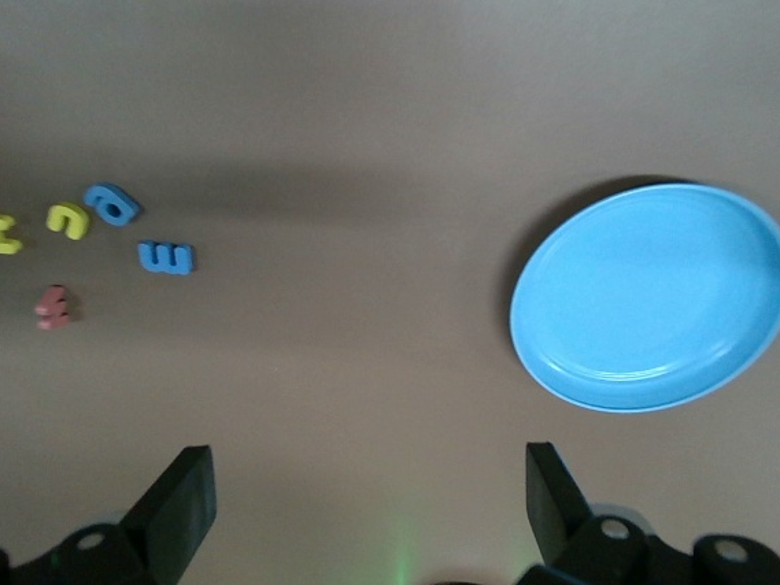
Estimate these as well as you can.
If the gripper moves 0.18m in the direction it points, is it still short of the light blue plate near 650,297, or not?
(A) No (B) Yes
B
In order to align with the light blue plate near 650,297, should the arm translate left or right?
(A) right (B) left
A
